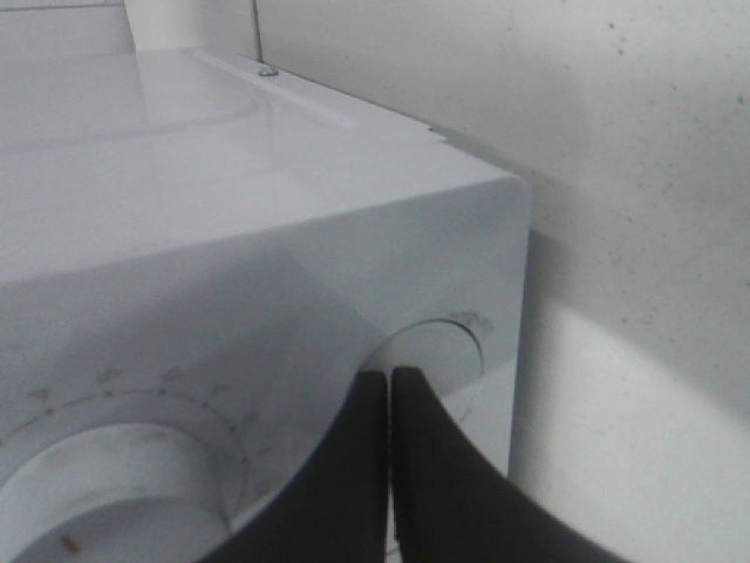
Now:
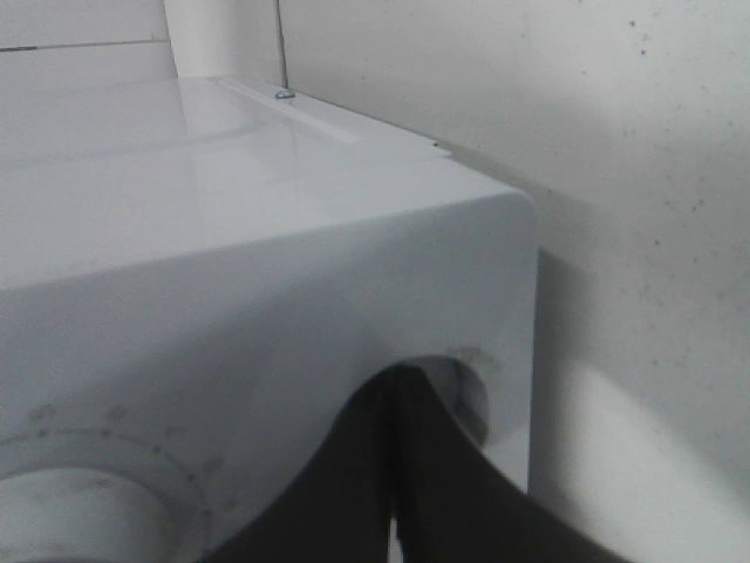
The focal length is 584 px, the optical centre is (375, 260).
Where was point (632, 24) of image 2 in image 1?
[611, 26]
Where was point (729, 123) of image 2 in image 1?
[694, 119]
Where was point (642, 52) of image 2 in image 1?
[620, 52]
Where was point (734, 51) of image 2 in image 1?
[700, 56]
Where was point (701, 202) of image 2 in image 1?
[669, 185]
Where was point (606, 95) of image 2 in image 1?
[587, 88]
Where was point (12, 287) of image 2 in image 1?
[82, 268]
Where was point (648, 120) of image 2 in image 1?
[624, 112]
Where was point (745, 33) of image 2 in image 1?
[710, 42]
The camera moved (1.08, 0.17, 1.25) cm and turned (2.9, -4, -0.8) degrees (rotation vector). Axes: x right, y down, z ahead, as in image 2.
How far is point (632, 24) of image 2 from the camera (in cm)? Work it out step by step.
In image 1: (611, 26)
Lens distortion: small
Without the rotation = (611, 26) rotated by (-2.9, 4, 0.8) degrees = (658, 57)
Parallax in y = 57 − 24 = 33 px
Pixels from centre = 57 − 260 = -203 px
Depth = (focal length × move down − pixels from centre × move ahead) ÷ parallax = (584 × 0.17 − (-203) × 1.25) ÷ 33 = (99.28 − (-253.75)) ÷ 33 = 353.03 ÷ 33 = 10.7 cm
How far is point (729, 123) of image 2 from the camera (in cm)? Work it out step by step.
In image 1: (694, 119)
Lens distortion: small
Without the rotation = (694, 119) rotated by (-2.9, 4, 0.8) degrees = (747, 150)
Parallax in y = 150 − 123 = 27 px
Pixels from centre = 150 − 260 = -110 px
Depth = (focal length × move down − pixels from centre × move ahead) ÷ parallax = (584 × 0.17 − (-110) × 1.25) ÷ 27 = (99.28 − (-137.5)) ÷ 27 = 236.78 ÷ 27 = 8.8 cm
